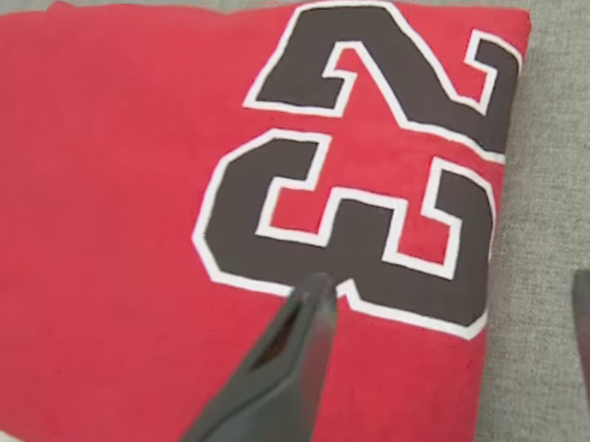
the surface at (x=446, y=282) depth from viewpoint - 13.6 cm.
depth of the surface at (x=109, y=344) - 16.8 cm.
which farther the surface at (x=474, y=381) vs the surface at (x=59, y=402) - The surface at (x=59, y=402).
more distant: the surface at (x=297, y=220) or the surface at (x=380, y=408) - The surface at (x=297, y=220).
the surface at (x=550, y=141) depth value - 17.0 cm.
